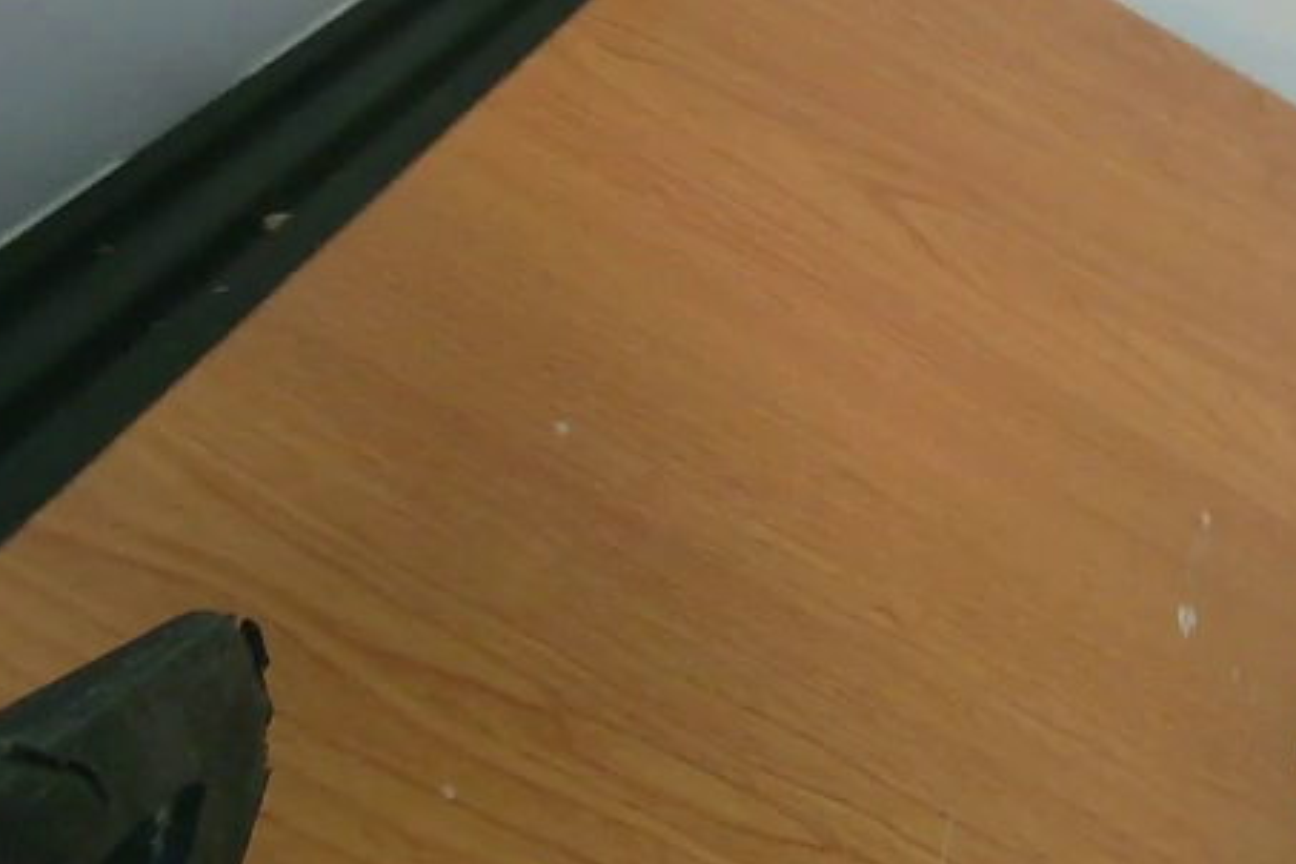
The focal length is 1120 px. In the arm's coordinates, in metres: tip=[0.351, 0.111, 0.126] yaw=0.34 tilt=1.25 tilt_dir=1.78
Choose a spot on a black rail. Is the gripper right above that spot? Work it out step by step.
Black rail: at (236, 233)
Spot straight below the gripper: below the image
Gap right in the image ~ -0.091 m
Gap up in the image ~ 0.153 m
Image right, in the arm's axes = (cos(yaw), sin(yaw)) = (cos(0.34), sin(0.34)) = (0.943, 0.333)
Image up, in the arm's axes = (-sin(yaw), cos(yaw)) = (-0.333, 0.943)
Move = gap right * image right + gap up * image up = -0.091 * (0.943, 0.333) + 0.153 * (-0.333, 0.943) = (-0.137, 0.114) m
New position = tip + move = (0.351, 0.111) + (-0.137, 0.114) = (0.214, 0.225) m
Distance to move = sqrt((-0.137)**2 + 0.114**2) = 0.178 m
Lined up (within 0.02 m)? 0.178 >= 0.02, so no
